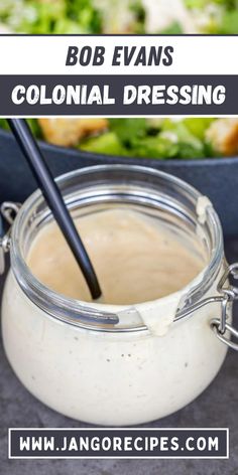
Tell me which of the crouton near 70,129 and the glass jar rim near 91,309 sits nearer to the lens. The glass jar rim is nearer the lens.
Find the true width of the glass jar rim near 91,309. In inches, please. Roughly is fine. 4 inches
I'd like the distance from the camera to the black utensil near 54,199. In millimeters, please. 539 millimeters or so.
